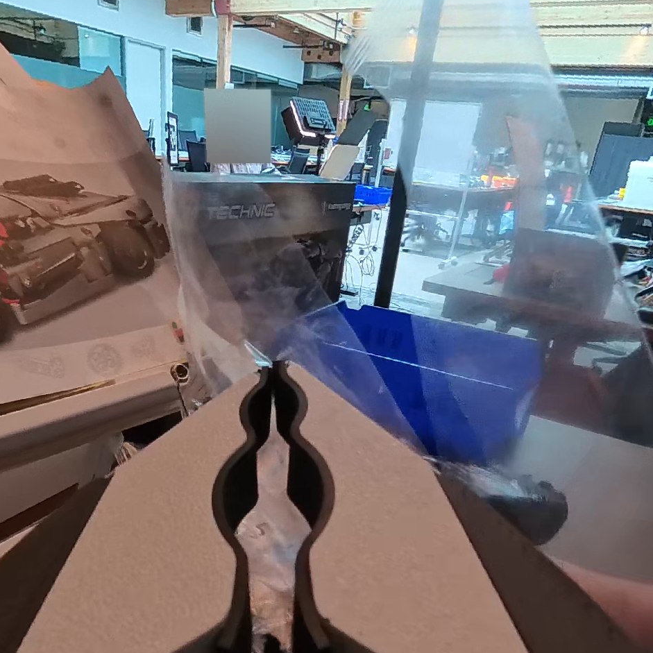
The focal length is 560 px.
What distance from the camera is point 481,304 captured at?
0.173 metres

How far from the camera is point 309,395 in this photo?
0.382 ft

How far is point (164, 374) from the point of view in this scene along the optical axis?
300 mm

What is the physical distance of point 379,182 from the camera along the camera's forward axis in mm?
4539

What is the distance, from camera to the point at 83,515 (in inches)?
3.14

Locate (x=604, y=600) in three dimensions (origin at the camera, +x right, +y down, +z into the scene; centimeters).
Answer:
(5.8, 5.9, 11.5)

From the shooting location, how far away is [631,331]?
13.0 cm

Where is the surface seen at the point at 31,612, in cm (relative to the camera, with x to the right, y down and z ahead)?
(-3.8, 3.6, 6.3)

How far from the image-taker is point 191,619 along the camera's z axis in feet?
0.209

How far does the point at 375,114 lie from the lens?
395.9 cm

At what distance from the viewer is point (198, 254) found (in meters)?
0.132
